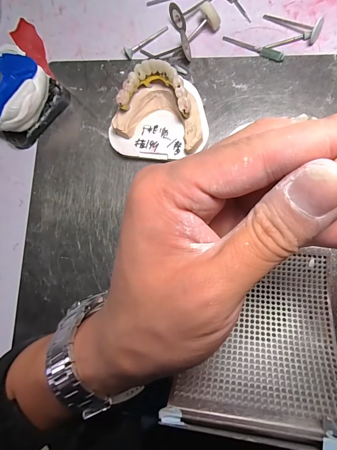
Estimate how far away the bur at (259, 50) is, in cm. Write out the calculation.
Endpoints: (222, 38), (283, 58)
Physical size ≈ 5.2 cm
Size in the image = √((283 − 222)² + (58 − 38)²) = 64 px
Focal length ≈ 260 px
Depth = focal length × physical size / size in the image = 260 × 5.2 / 64 = 21.1 cm
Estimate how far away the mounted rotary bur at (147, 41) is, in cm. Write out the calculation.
Endpoints: (124, 52), (168, 29)
Physical size ≈ 4.3 cm
Size in the image = √((168 − 124)² + (52 − 29)²) = 50 px
Depth = focal length × physical size / size in the image = 260 × 4.3 / 50 = 22.4 cm
